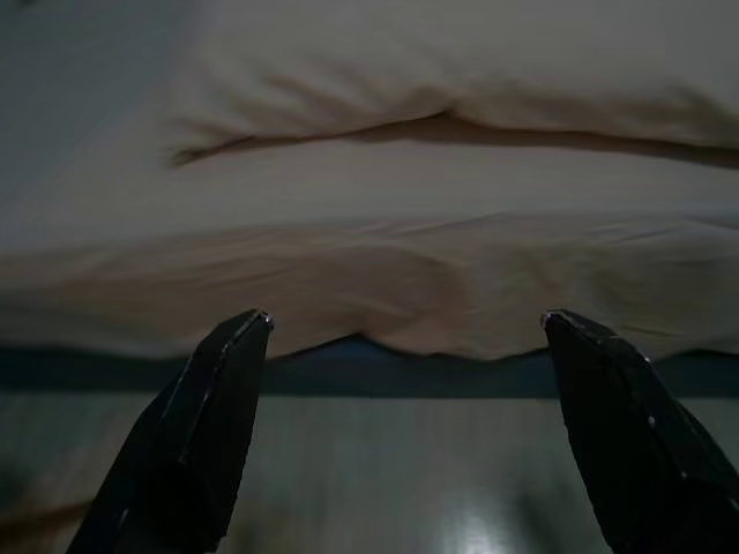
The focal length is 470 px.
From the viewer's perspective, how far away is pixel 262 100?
43.5 centimetres

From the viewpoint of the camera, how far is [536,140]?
43.8 cm

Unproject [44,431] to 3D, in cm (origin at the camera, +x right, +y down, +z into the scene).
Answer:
(-59.1, 27.6, 83.5)

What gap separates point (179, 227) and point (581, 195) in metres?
0.365

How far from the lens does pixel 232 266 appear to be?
1.535 feet

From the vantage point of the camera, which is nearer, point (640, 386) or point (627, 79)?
point (640, 386)

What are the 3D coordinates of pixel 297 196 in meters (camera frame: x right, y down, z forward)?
(-0.070, -0.072, 0.425)

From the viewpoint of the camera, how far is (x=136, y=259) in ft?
1.537

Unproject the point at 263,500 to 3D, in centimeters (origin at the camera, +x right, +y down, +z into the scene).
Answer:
(-17.3, 34.9, 73.2)

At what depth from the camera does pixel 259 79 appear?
1.409 ft

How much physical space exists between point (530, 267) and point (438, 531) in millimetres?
425

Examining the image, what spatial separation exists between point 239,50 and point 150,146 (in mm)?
146

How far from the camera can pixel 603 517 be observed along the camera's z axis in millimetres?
83

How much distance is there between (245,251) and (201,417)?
39.6 centimetres

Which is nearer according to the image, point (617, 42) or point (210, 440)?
point (210, 440)

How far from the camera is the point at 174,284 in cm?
48.9

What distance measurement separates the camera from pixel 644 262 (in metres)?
0.434

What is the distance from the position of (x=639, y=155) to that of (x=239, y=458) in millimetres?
453

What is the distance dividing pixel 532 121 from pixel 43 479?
95.6 centimetres

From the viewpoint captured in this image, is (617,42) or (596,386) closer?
(596,386)

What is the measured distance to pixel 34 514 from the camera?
795 millimetres
